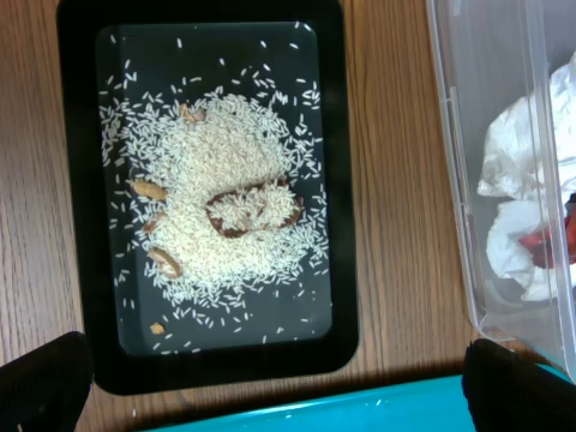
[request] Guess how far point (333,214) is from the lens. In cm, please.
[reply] 31.1
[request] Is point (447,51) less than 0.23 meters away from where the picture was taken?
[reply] no
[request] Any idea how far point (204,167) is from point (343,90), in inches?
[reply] 4.9
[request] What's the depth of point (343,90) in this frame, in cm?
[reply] 30.8
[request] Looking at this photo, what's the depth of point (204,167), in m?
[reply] 0.293
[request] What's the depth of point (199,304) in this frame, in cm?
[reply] 29.8
